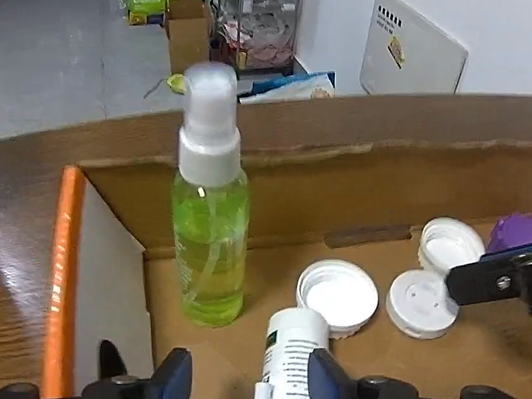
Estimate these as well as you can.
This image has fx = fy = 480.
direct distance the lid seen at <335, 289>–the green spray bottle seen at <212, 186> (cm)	9
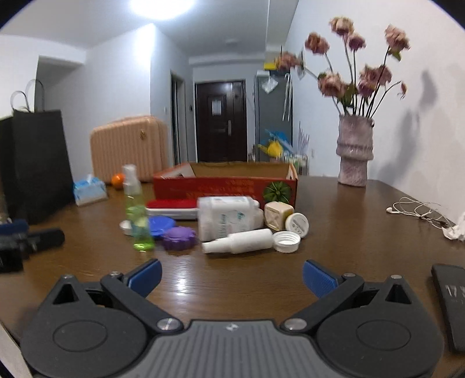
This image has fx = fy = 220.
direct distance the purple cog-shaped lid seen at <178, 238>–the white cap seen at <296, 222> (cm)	18
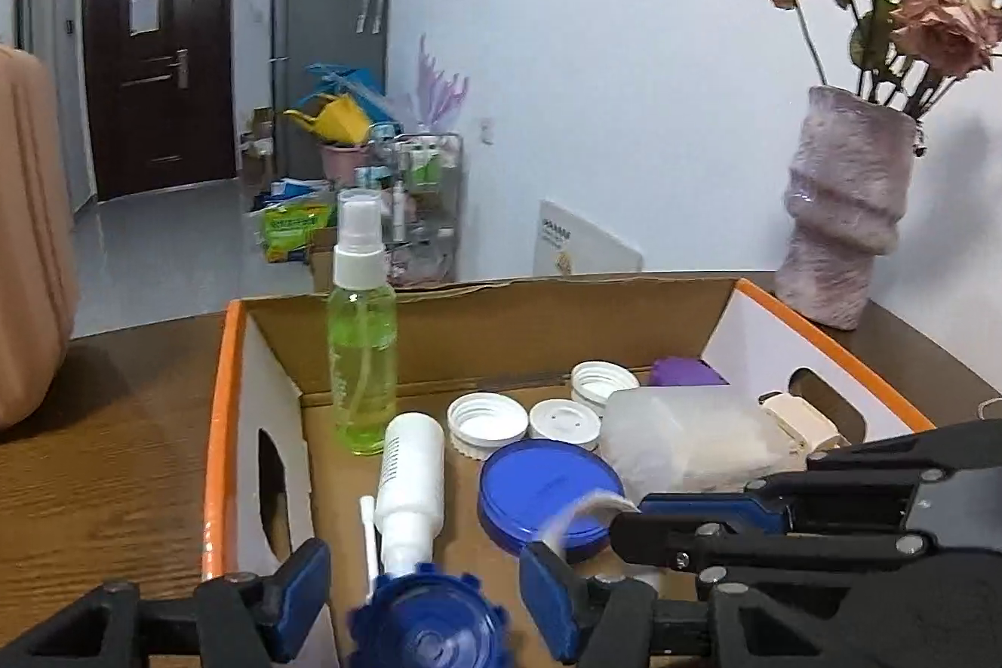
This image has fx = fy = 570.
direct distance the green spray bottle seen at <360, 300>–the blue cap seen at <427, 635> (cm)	15
